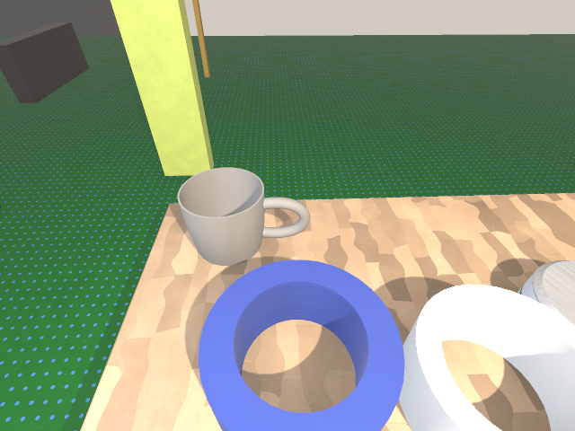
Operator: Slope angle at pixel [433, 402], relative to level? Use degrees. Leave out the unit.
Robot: 89
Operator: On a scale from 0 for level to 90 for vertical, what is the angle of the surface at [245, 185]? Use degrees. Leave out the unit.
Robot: 88
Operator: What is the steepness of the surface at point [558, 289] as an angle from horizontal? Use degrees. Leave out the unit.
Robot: 0
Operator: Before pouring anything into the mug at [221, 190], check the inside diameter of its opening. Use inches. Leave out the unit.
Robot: 2.7
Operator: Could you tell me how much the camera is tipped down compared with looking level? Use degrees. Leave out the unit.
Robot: 41
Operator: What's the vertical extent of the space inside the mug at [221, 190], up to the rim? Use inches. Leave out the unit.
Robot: 2.3
